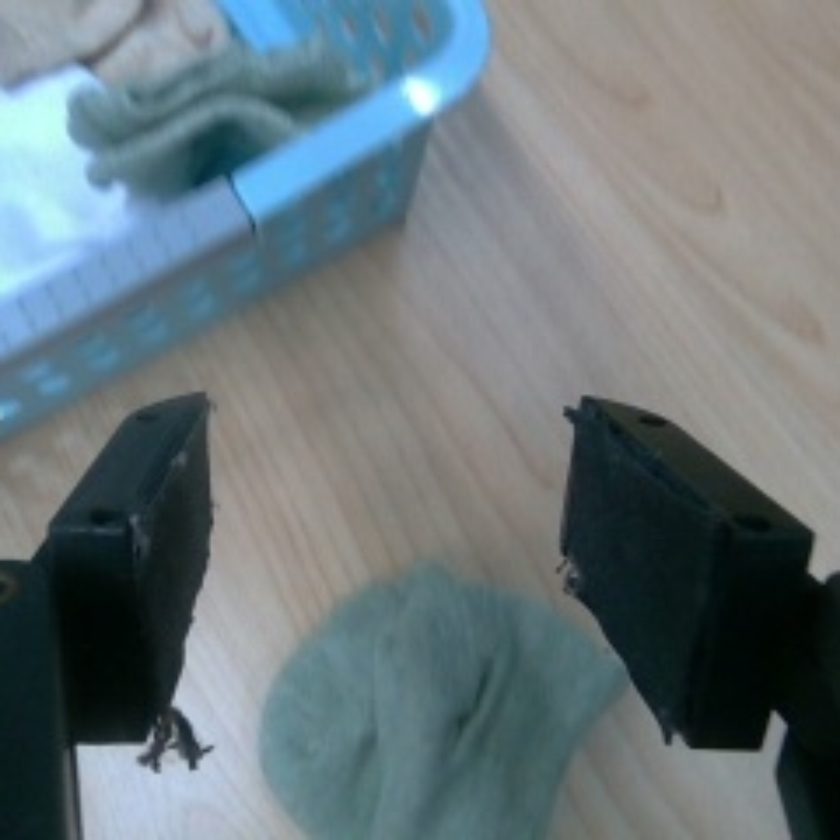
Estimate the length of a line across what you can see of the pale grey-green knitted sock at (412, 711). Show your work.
Real size ≈ 7.5 cm
Edge pixels: (299, 652), (556, 787)
Size in the image = √((556 - 299)² + (787 - 652)²) = 290 px
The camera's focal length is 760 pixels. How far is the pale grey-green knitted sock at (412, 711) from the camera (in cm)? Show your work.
Depth = focal length · real size / size in the image = 760 · 7.5 / 290 = 19.7 cm
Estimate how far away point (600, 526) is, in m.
0.09
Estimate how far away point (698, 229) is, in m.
0.23
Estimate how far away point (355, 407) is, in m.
0.23
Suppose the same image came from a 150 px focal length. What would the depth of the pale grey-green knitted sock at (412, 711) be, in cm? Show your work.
Depth = focal length · real size / size in the image = 150 · 7.5 / 290 = 3.9 cm
